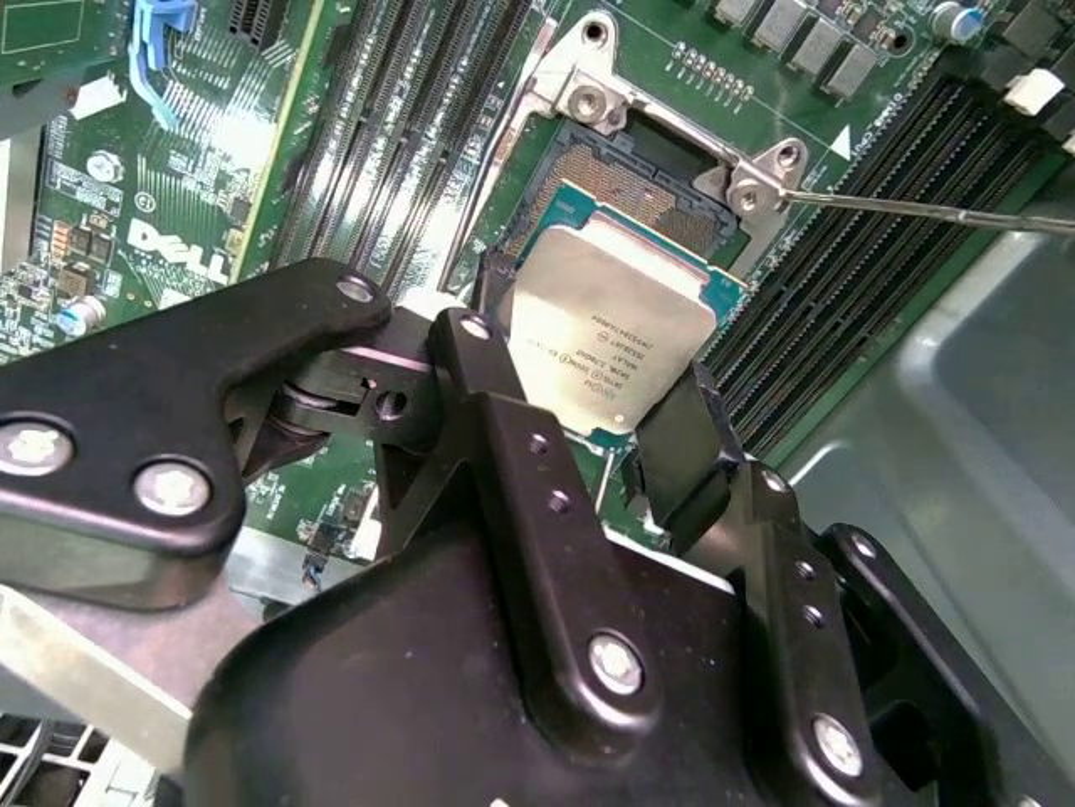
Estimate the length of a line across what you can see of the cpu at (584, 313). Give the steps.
True size ≈ 4.3 cm
Opposite edges: (516, 274), (683, 371)
Apparent size = √((683 − 516)² + (371 − 274)²) = 193 px
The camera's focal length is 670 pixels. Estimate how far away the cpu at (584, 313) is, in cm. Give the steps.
Distance from the camera = focal length × true size ÷ apparent size = 670 × 4.3 ÷ 193 = 14.9 cm
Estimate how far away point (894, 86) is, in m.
0.154
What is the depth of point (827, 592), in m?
0.094
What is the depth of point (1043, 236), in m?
0.169
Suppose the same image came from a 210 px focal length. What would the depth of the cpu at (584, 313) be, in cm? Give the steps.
Distance from the camera = focal length × true size ÷ apparent size = 210 × 4.3 ÷ 193 = 4.7 cm
